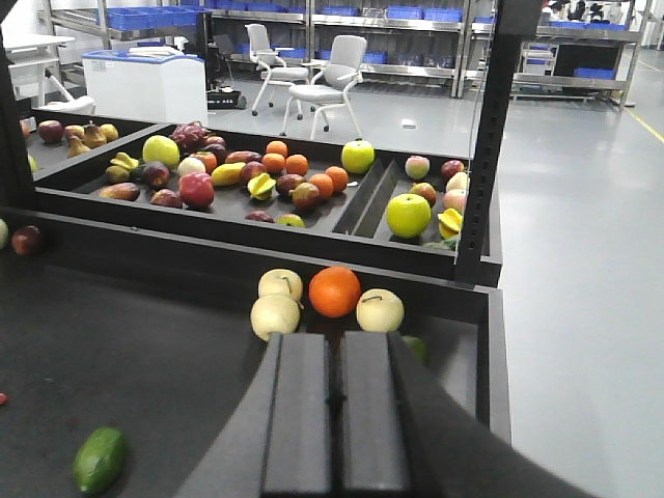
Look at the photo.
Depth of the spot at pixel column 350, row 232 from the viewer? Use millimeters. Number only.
1263
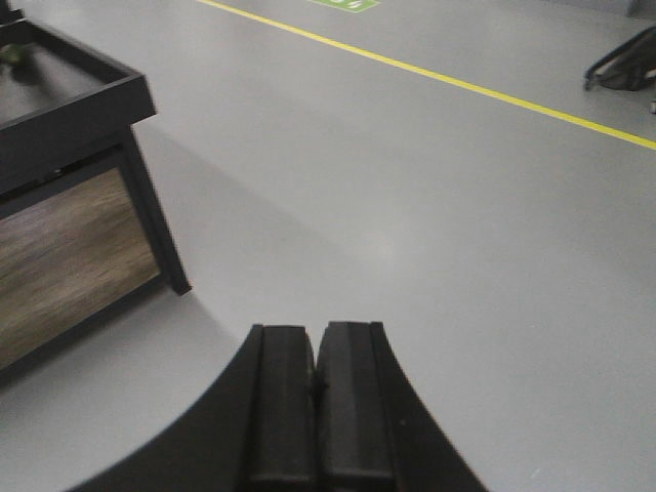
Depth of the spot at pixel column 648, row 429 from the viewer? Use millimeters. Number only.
1177
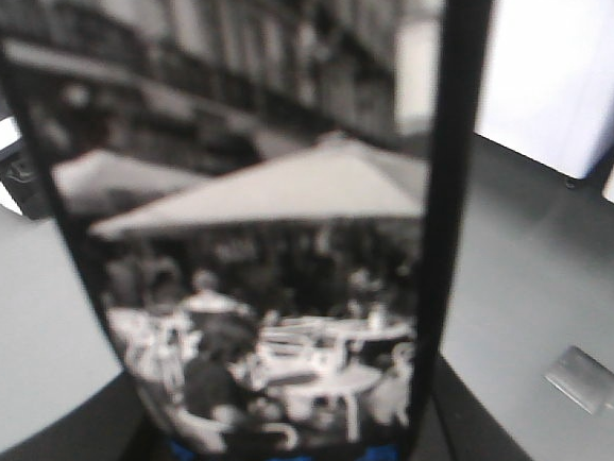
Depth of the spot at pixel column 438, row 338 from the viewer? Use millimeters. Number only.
79
